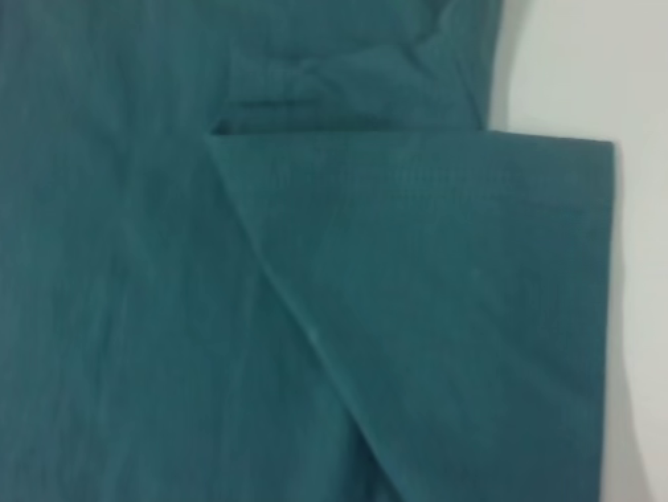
From the viewpoint of this shot, is the folded sleeve at x=478, y=329 under 10 cm away? (Y/N)
N
Checking: how far is the shirt at x=119, y=289 from my camera right now?
I'd say 28.8 cm.
What depth would a depth sensor at the camera report for point x=659, y=408?
I'd estimate 21.5 cm.
How far back from the lens is point x=167, y=350?
It's roughly 27.2 cm from the lens.
Of point x=213, y=77 and point x=89, y=452, is the latter farther from the camera? (Y/N)
N
